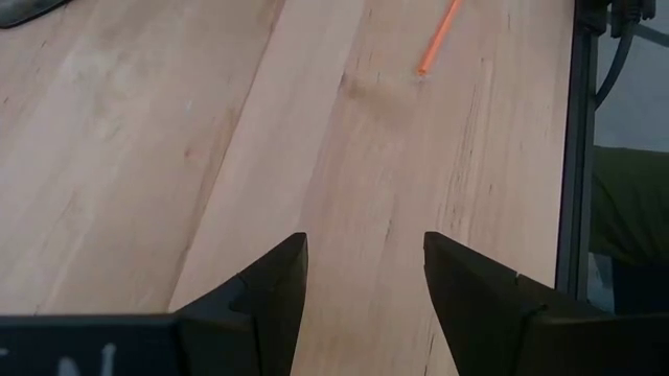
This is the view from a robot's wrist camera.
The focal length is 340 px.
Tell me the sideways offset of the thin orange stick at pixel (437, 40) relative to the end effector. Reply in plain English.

The left-right offset of the thin orange stick at pixel (437, 40) with respect to the end effector is 5.5 cm right.

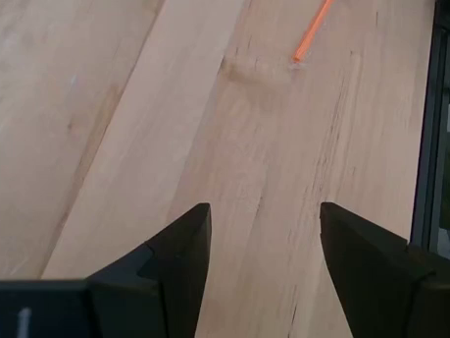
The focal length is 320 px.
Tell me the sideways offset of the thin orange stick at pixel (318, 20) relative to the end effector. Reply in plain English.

The left-right offset of the thin orange stick at pixel (318, 20) with respect to the end effector is 4.6 cm right.

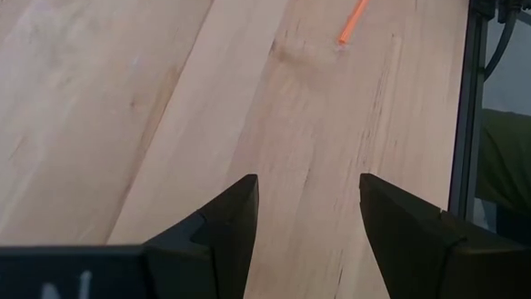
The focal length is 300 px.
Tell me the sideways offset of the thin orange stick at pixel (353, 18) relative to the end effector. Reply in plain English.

The left-right offset of the thin orange stick at pixel (353, 18) with respect to the end effector is 4.2 cm right.

